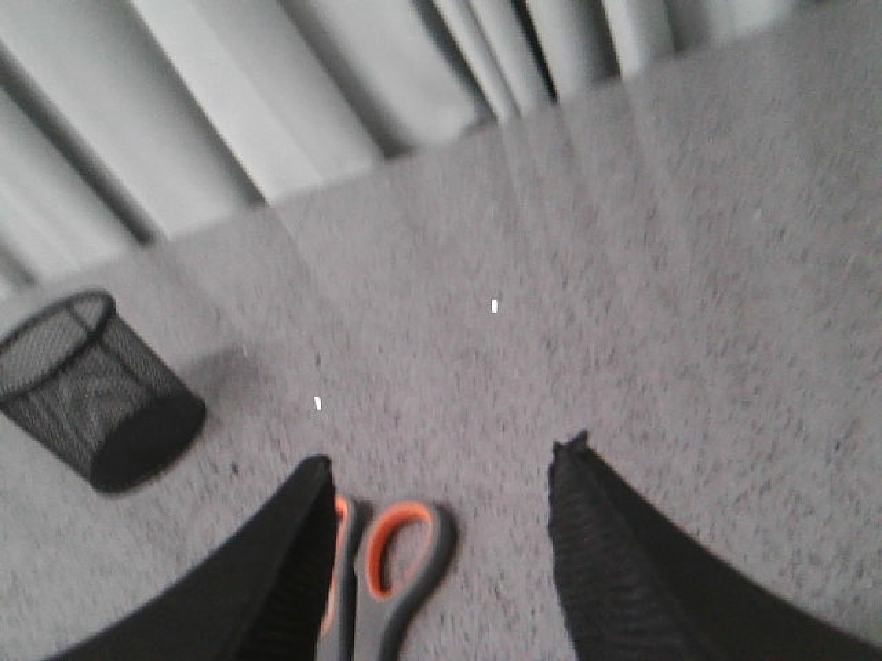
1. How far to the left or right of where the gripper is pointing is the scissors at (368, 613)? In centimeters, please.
Left: 3.0 cm
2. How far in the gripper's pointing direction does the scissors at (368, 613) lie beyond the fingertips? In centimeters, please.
11.5 cm
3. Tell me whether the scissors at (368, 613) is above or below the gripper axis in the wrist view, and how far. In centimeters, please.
Down: 13.6 cm
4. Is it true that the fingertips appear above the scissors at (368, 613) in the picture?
Yes
